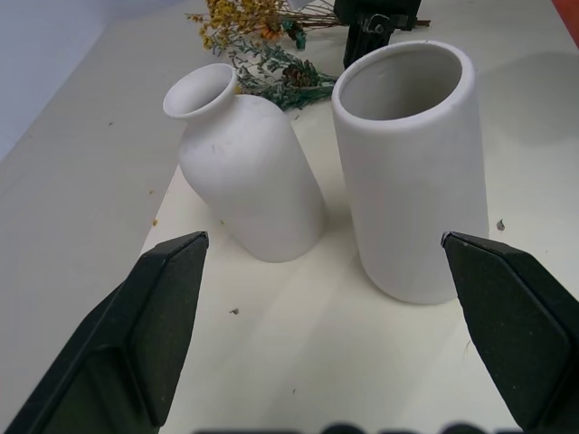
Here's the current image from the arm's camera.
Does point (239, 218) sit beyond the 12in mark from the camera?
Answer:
No
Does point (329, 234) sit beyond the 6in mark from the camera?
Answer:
Yes
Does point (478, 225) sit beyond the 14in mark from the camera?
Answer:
No
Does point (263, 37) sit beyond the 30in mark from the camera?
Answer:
No
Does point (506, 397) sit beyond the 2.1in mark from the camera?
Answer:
Yes
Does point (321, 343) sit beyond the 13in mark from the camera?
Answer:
No
